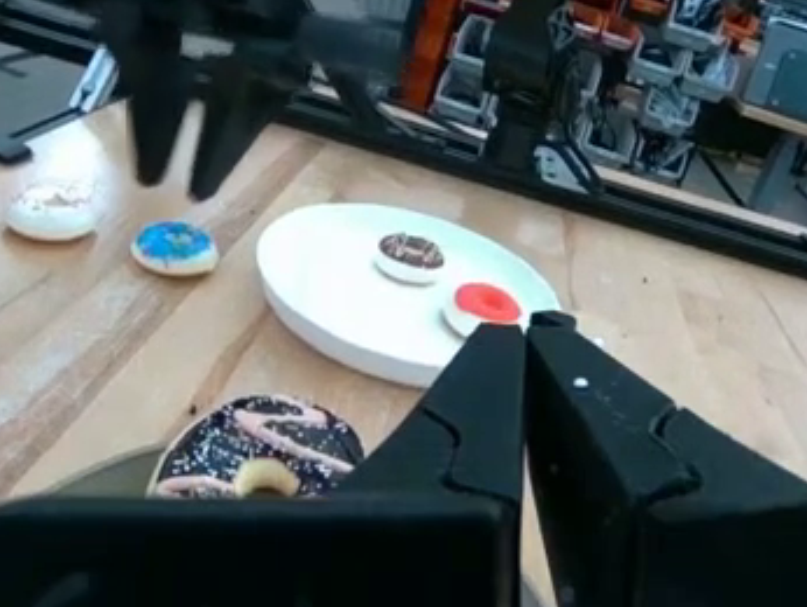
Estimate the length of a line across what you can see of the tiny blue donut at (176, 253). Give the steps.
True size ≈ 4.7 cm
Opposite edges: (131, 248), (215, 248)
Apparent size = 215 - 131 = 84 px
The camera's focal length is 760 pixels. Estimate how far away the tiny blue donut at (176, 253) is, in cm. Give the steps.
Distance from the camera = focal length * true size / apparent size = 760 * 4.7 / 84 = 42.5 cm
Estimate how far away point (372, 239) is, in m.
0.514
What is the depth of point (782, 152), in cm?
240.4
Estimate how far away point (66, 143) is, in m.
0.552
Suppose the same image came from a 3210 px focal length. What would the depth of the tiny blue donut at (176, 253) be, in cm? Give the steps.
Distance from the camera = focal length * true size / apparent size = 3210 * 4.7 / 84 = 179.6 cm
